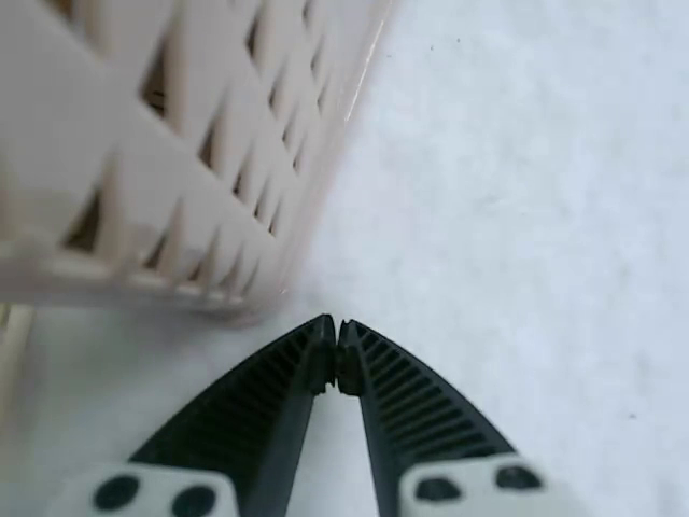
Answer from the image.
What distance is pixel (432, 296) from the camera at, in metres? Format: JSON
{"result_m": 0.147}

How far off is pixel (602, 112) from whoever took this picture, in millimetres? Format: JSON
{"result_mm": 153}

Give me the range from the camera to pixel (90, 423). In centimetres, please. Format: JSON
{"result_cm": 13.9}

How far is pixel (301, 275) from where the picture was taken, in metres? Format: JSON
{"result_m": 0.146}

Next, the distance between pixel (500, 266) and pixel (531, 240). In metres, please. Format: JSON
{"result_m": 0.013}

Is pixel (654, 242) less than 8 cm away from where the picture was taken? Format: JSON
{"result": false}

